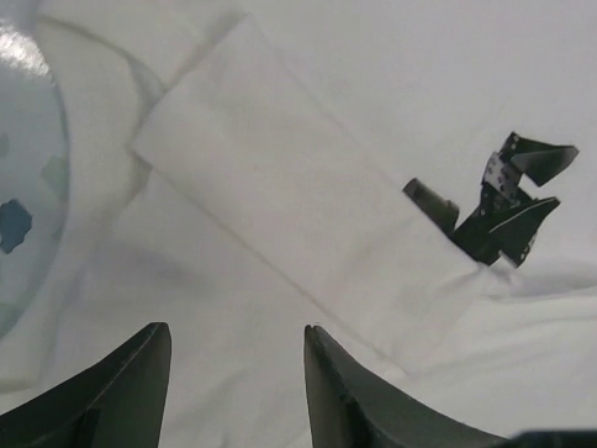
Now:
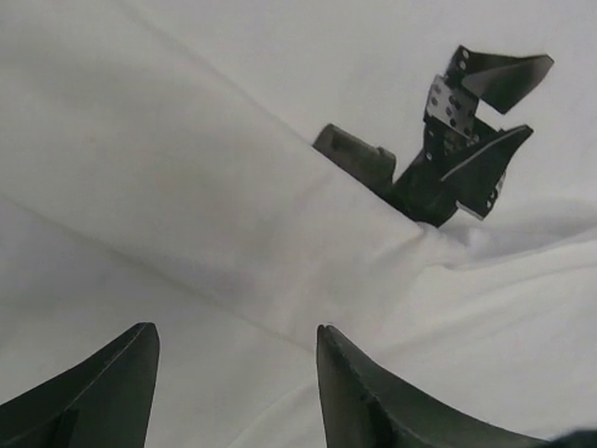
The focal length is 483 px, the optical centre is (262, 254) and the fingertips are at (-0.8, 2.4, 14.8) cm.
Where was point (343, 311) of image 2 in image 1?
[412, 325]
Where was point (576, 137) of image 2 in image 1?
[591, 212]
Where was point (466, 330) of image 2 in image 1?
[502, 355]
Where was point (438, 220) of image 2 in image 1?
[487, 262]
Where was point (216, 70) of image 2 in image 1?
[346, 130]
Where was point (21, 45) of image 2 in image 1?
[225, 95]
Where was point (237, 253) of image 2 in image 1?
[342, 269]
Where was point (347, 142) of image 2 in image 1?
[425, 193]
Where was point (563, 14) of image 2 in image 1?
[587, 117]
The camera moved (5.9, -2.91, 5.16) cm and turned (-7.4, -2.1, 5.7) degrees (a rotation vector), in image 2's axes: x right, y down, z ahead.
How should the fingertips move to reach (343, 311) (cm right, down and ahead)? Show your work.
In image 1: (412, 325)
Lens distortion: small
Corrected for the turn = (412, 325) rotated by (7.4, 2.1, -5.7) degrees = (434, 247)
Disparity in x = 434 - 343 = 91 px
Pixels from centre = 434 - 262 = 172 px
Depth = (focal length * move right - pixels from centre * move ahead) / disparity = (483 * 5.9 - 172 * 5.16) / 91 = (2849.7 - 887.52) / 91 = 1962.18 / 91 = 21.6 cm
Right of the camera = (x - centre x) * depth / focal length = (343 - 262) * 21.6 / 483 = 3.6 cm
Down from the camera = (y - centre y) * depth / focal length = (311 - 254) * 21.6 / 483 = 2.5 cm
From the fingertips = (right, down, depth) - fingertips = (3.6, 2.5, 21.6) - (-0.8, 2.4, 14.8) = (4.4, 0.1, 6.8) cm
Between the fingers? no
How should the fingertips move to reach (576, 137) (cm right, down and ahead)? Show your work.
In image 1: (591, 212)
Lens distortion: small
Corrected for the turn = (591, 212) rotated by (7.4, 2.1, -5.7) degrees = (617, 111)
Disparity in x = 617 - 576 = 41 px
Pixels from centre = 617 - 262 = 355 px
Depth = (focal length * move right - pixels from centre * move ahead) / disparity = (483 * 5.9 - 355 * 5.16) / 41 = (2849.7 - 1831.8) / 41 = 1017.9 / 41 = 24.8 cm
Right of the camera ≈ 16.4 cm
Down from the camera ≈ -6.1 cm
From the fingertips = (right, down, depth) - fingertips = (16.4, -6.1, 24.8) - (-0.8, 2.4, 14.8) = (17.2, -8.5, 10.0) cm
Between the fingers? no
